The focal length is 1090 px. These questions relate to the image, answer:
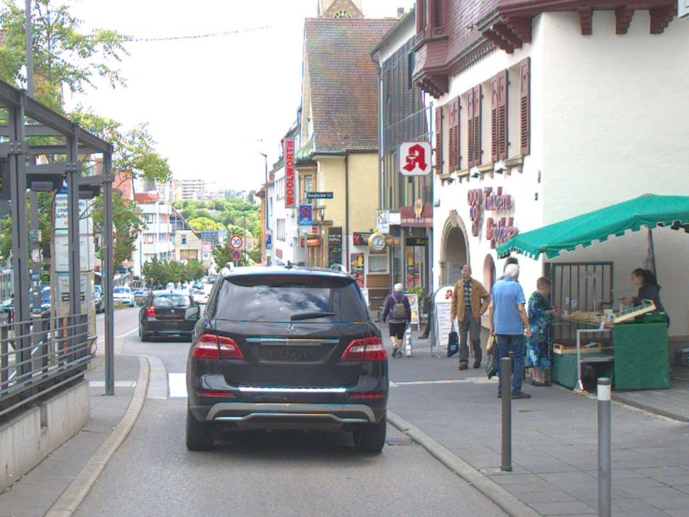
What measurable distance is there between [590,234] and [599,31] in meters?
4.31

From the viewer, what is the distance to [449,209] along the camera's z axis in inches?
1000

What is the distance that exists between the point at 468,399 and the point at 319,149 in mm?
38696

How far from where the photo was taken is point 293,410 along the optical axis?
372 inches

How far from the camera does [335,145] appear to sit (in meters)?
53.2

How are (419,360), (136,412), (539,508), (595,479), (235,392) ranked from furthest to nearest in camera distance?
1. (419,360)
2. (136,412)
3. (235,392)
4. (595,479)
5. (539,508)

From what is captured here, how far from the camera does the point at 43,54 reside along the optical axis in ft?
65.5

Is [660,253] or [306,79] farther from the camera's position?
[306,79]

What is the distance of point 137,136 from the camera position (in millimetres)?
21034

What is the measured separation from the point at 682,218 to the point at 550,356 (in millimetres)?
2822

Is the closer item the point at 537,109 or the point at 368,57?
the point at 537,109

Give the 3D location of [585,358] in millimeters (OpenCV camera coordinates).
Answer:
(3305, 1324, 15274)

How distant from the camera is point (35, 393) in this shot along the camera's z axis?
924 centimetres

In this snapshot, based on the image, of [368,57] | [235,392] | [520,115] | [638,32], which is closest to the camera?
[235,392]

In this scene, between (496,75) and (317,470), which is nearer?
(317,470)

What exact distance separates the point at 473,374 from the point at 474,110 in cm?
622

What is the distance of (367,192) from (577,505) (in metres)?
46.1

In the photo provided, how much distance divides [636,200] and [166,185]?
28.8ft

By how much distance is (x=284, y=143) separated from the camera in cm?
6473

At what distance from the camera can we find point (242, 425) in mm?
10065

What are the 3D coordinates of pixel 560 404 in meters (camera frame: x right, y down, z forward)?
(2.74, 1.77, 14.12)

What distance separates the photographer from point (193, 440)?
395 inches

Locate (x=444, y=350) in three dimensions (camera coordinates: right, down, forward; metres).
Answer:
(2.18, 1.92, 24.15)
